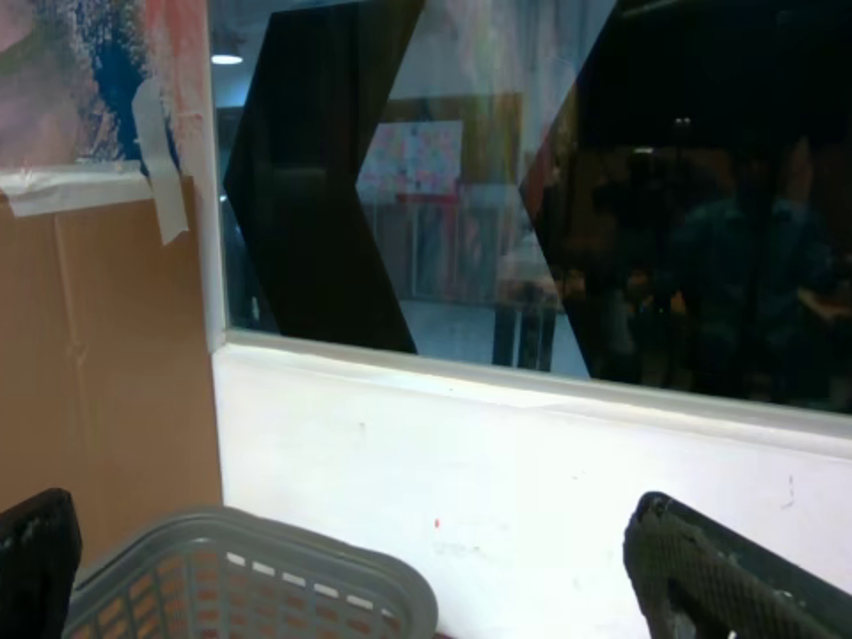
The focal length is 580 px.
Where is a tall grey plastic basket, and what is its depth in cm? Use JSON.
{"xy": [228, 575], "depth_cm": 58.7}
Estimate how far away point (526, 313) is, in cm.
67.7
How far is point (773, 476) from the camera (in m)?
0.567
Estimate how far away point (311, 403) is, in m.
0.802
